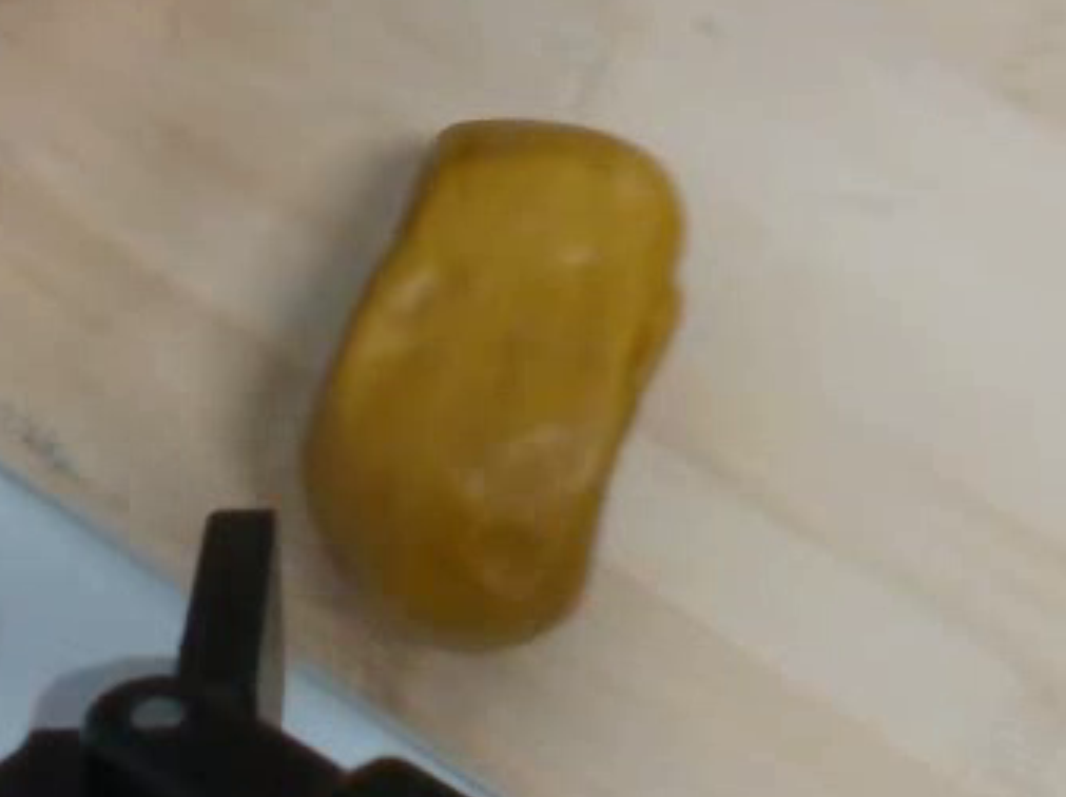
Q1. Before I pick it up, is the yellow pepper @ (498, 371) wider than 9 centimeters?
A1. no

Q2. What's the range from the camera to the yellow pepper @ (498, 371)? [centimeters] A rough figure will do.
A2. 31 centimeters

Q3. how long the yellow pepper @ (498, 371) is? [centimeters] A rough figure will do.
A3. 9 centimeters

